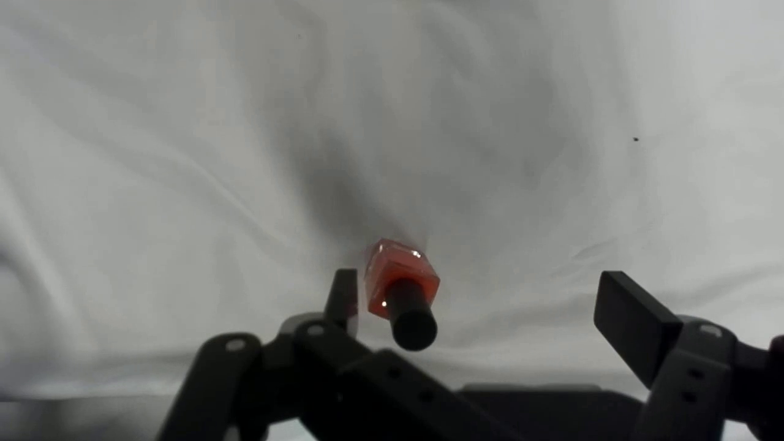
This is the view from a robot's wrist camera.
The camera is 233mm above the table.
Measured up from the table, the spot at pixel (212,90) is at 0mm.
